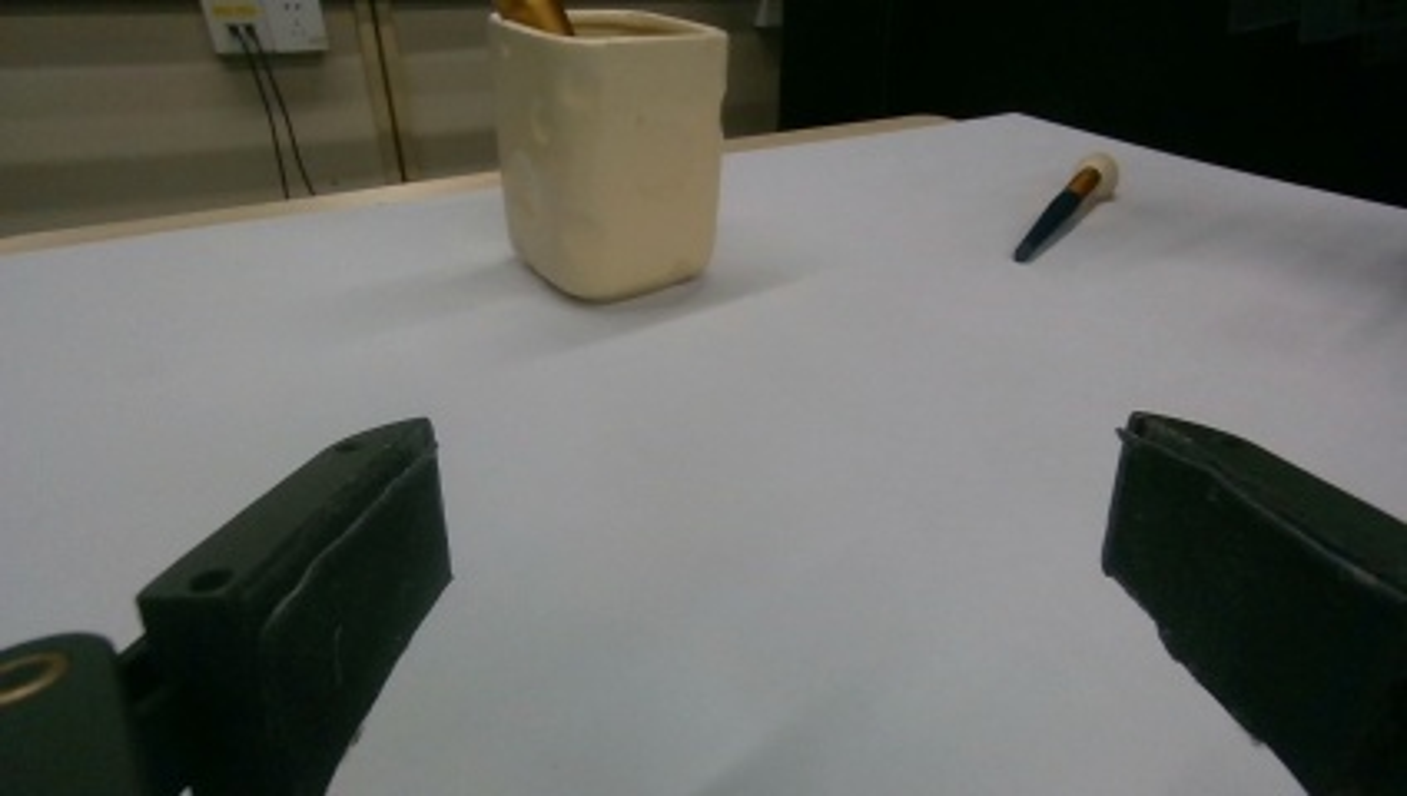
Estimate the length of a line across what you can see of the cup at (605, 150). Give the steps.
Actual span ≈ 9.7 cm
Edge pixels: (499, 150), (721, 150)
Span in pixels = 721 - 499 = 222 px
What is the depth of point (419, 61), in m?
1.349
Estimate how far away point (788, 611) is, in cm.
18.6
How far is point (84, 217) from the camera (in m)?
1.133
